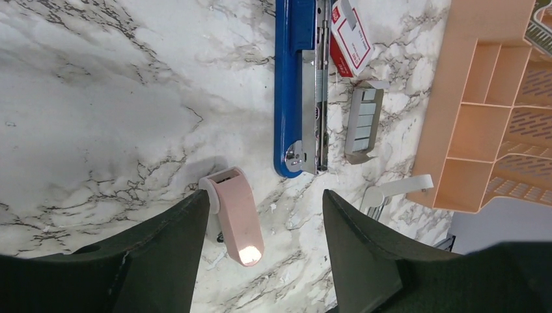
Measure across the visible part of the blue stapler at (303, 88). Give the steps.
Physical span ≈ 3.9 cm
Opposite edges: (275, 88), (327, 89)
Apparent span = √((327 − 275)² + (89 − 88)²) = 52 px
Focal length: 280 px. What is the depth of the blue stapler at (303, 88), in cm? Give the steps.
Distance from the camera = focal length × physical span ÷ apparent span = 280 × 3.9 ÷ 52 = 21.0 cm
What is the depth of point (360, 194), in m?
0.35
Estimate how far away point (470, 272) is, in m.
0.04
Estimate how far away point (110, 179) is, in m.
0.16
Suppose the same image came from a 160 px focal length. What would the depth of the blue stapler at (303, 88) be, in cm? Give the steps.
Distance from the camera = focal length × physical span ÷ apparent span = 160 × 3.9 ÷ 52 = 12.0 cm
